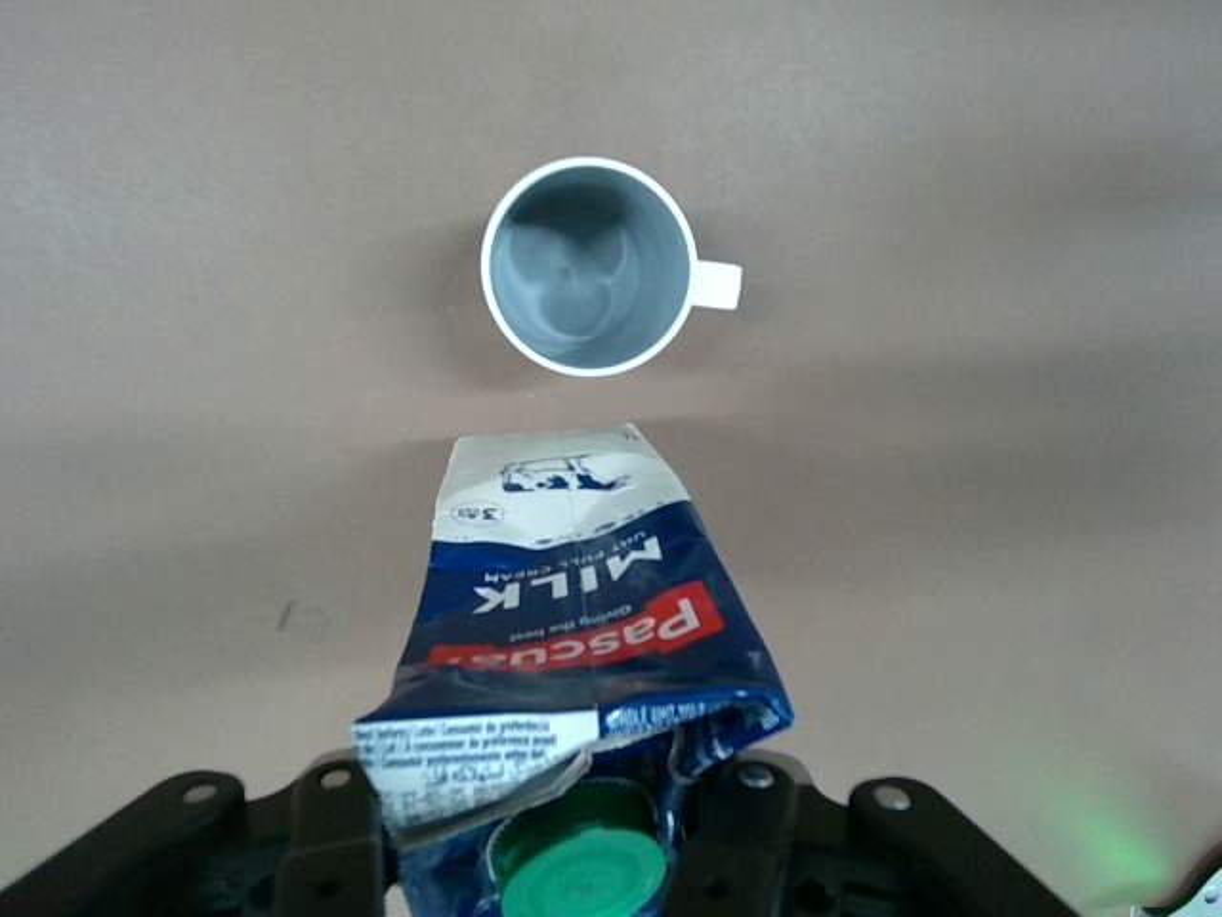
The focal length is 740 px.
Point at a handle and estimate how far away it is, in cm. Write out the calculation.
Position in the image: (715, 277)
Endpoints: (714, 308), (718, 262)
Size in the image = √((718 − 714)² + (308 − 262)²) = 46 px
Physical size ≈ 1.8 cm
Depth = focal length × physical size ÷ size in the image = 740 × 1.8 ÷ 46 = 29.0 cm
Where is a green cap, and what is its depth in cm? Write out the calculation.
Position in the image: (583, 854)
Endpoints: (489, 849), (661, 849)
Size in the image = 661 − 489 = 172 px
Physical size ≈ 2.9 cm
Depth = focal length × physical size ÷ size in the image = 740 × 2.9 ÷ 172 = 12.5 cm
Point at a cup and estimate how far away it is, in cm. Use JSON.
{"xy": [596, 277], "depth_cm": 37.5}
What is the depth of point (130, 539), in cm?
37.2
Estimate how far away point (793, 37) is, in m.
0.360
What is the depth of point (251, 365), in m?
0.360
